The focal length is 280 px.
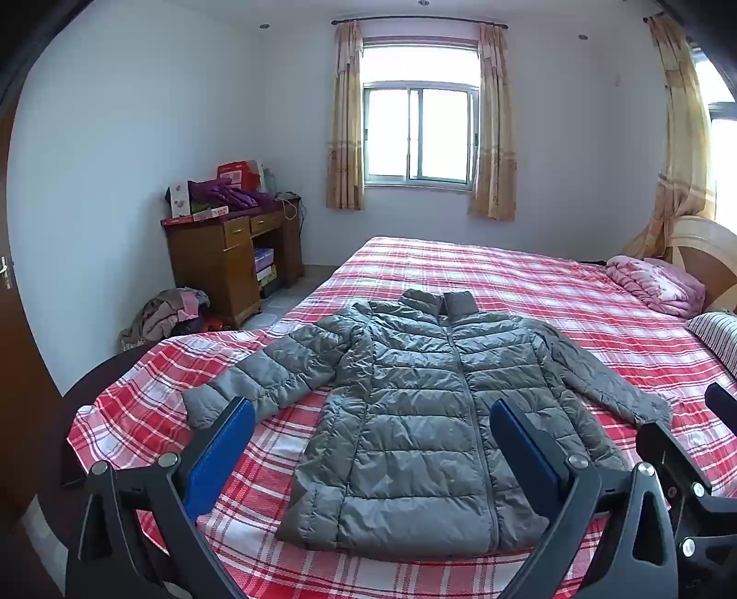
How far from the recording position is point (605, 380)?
0.441m

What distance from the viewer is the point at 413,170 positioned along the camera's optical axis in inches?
85.55

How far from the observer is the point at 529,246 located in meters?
2.107

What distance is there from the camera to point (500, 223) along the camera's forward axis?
82.75 inches

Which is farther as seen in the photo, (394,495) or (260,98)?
(260,98)

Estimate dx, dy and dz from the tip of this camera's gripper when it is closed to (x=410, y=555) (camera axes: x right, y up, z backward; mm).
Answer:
(42, -219, -93)

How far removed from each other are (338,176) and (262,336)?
1952 millimetres

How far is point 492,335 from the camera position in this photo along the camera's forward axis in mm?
598

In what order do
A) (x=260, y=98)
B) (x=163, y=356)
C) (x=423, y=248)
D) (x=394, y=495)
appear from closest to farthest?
1. (x=394, y=495)
2. (x=163, y=356)
3. (x=423, y=248)
4. (x=260, y=98)

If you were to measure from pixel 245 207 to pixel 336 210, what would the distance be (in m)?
0.925

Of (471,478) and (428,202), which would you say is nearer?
(471,478)

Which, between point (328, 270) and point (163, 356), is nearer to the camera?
point (163, 356)

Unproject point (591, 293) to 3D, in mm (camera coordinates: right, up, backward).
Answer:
(926, 105, -930)

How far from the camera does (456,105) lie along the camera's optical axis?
1.836 metres

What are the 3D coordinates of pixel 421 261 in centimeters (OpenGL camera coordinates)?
(21.6, 24.0, -118.9)

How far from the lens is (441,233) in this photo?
227.9cm

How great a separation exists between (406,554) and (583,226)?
8.810ft

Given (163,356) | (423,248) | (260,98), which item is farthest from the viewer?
(260,98)

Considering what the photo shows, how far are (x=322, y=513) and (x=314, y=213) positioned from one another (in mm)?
2506

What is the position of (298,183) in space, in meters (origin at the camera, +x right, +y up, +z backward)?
(-0.658, 1.223, -2.327)

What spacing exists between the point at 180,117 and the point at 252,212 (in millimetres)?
1019

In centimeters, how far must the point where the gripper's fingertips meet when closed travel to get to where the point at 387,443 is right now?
26.8

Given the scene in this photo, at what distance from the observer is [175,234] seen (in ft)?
5.026

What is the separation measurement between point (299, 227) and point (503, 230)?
1787mm

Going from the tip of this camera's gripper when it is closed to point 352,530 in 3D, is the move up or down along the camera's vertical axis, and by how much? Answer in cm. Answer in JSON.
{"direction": "down", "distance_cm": 19.1}

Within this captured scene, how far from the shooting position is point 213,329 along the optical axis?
1.616 meters

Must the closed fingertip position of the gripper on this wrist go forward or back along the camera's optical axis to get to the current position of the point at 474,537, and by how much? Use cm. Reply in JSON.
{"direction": "forward", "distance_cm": 9.7}
